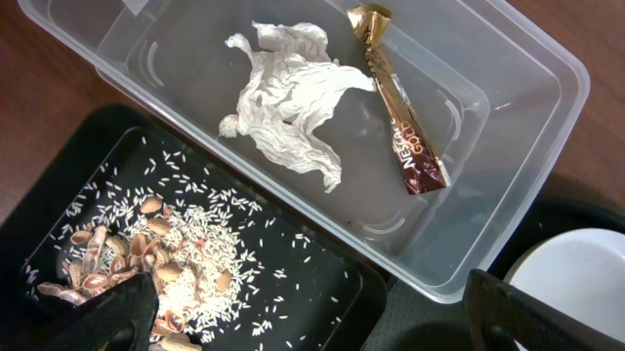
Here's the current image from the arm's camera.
Which is closer to the manipulator's fingertips, the brown snack wrapper near (424, 172) or the shallow black tray near (104, 147)?
brown snack wrapper

Would the gripper still be short of the white tissue near (298, 84) after advancing 0.08 metres in the direction it points?
yes

how much left or right till im lined up with the white tissue near (298, 84)
Give it in metres. Just the number. Count right as positive.
-0.011

Is the white tissue near (298, 84) higher or lower than the gripper's aim point in the wrist camera, and by what distance (metres)? Just the number. Use signs: + is up.
+0.029

